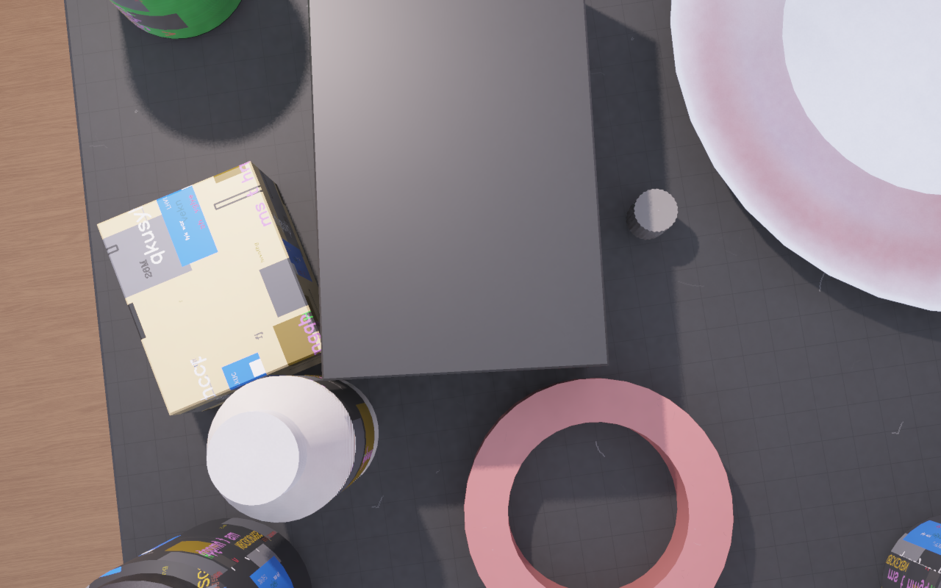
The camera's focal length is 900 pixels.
The box at (217, 287) sits 0.366 m from the camera.
The 3D distance between the box at (217, 287) and the bottle at (290, 445) comes to 0.101 m.
Straight-line distance, the cap at (651, 214) to the surface at (284, 120): 0.174 m.
The z-distance from the camera to the cap at (651, 214) is 0.390 m.
Straight-line distance, the surface at (492, 314) to the surface at (720, 108): 0.151 m.
By my estimate, the bottle at (290, 445) is 0.291 m from the camera.
